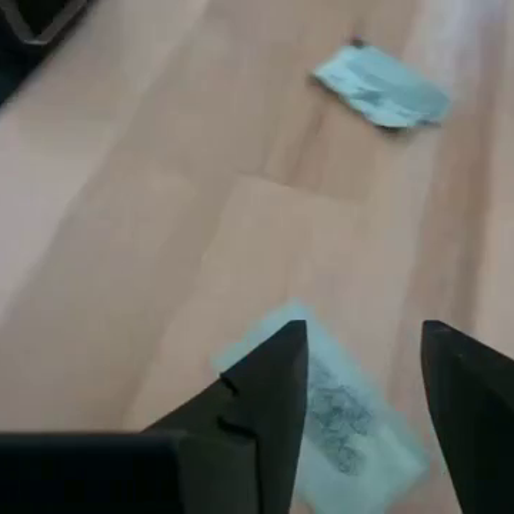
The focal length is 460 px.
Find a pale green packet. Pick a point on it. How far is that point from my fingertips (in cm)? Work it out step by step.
Where the fingertips would meet: at (363, 337), depth ≈ 10.9 cm
Pale green packet: at (399, 100), depth ≈ 19.4 cm
Forward = object depth − fingertip depth = 19.4 − 10.9 = 8.5 cm
Right of the fingertips ≈ 2.3 cm
Down from the fingertips ≈ -8.5 cm
Distance = √(forward² + right² + down²) = √(8.5² + 2.3² + (-8.5)²) = 12.2 cm
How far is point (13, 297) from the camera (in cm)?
13.6
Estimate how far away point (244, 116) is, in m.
0.181
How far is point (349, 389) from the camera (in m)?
0.136
